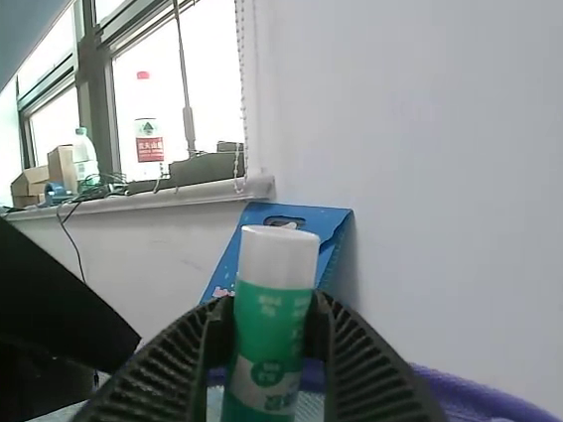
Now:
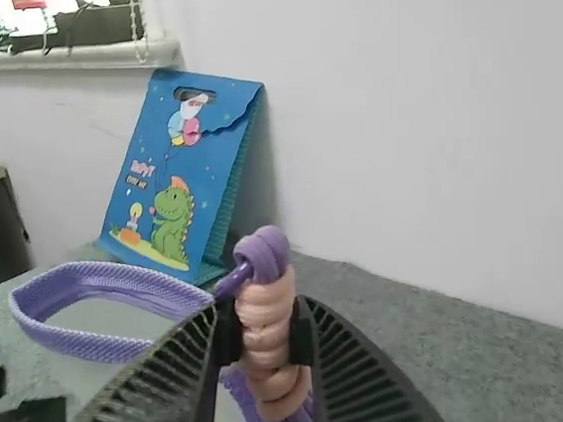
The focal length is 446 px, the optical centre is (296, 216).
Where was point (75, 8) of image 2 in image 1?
[188, 157]
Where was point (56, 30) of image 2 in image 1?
[168, 176]
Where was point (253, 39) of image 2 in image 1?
[345, 169]
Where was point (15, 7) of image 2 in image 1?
[139, 160]
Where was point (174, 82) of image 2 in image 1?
[265, 213]
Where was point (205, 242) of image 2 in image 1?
hidden
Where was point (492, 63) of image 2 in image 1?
out of view
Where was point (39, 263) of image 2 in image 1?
hidden
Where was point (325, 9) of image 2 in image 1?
[418, 137]
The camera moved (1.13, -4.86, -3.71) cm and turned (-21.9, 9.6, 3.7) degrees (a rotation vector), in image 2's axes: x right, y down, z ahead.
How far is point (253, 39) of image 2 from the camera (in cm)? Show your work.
In image 1: (345, 169)
Lens distortion: small
With the camera's turn undone = (345, 169) rotated by (21.9, -9.6, -3.7) degrees = (261, -21)
Parallax in y = -21 - 39 = -60 px
Pixels from centre = -21 - 216 = -237 px
Depth = (focal length * move down - pixels from centre * move ahead) / parallax = (446 * (-4.86) - (-237) * (-3.71)) / (-60) = (-2167.56 - 879.27) / (-60) = -3046.83 / (-60) = 50.8 cm
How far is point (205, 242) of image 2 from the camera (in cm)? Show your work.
In image 1: hidden, so can't triangulate
Estimated depth ~ 51.4 cm
